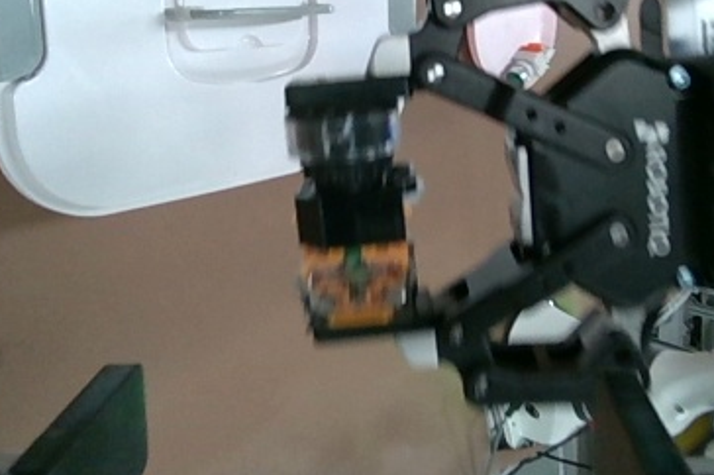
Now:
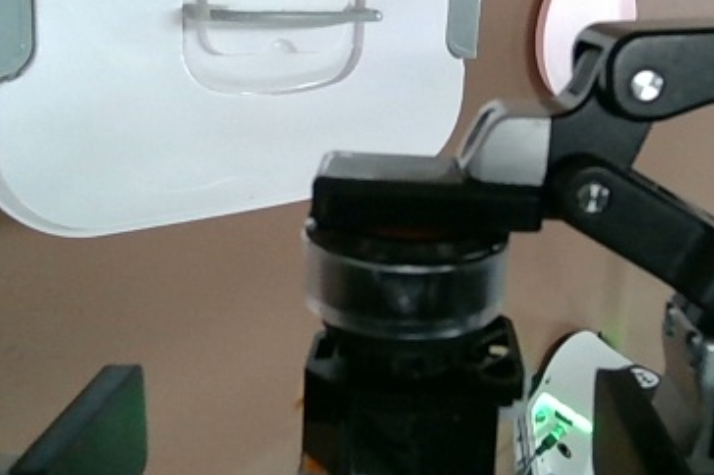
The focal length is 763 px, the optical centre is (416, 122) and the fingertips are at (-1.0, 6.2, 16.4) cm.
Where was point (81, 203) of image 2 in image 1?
[92, 184]
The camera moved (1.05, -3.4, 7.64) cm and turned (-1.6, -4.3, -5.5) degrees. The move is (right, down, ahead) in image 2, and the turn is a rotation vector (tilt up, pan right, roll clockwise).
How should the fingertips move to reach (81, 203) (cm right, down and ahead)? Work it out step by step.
Same point in image 1: (92, 184)
Lens distortion: small
Corrected for the turn = (92, 184) rotated by (1.6, 4.3, 5.5) degrees = (155, 133)
Parallax in x = 155 - 81 = 74 px
Pixels from centre = 155 - 416 = -261 px
Depth = (focal length · move right - pixels from centre · move ahead) / parallax = (763 · 1.05 - (-261) · 7.64) / 74 = (801.15 - (-1994.04)) / 74 = 2795.19 / 74 = 37.8 cm
Right of the camera = (x - centre x) · depth / focal length = (81 - 416) · 37.8 / 763 = -16.6 cm
Down from the camera = (y - centre y) · depth / focal length = (203 - 122) · 37.8 / 763 = 4.0 cm
From the fingertips = (right, down, depth) - fingertips = (-16.6, 4.0, 37.8) - (-1.0, 6.2, 16.4) = (-15.6, -2.2, 21.4) cm
Would the fingertips close on that exact spot? no
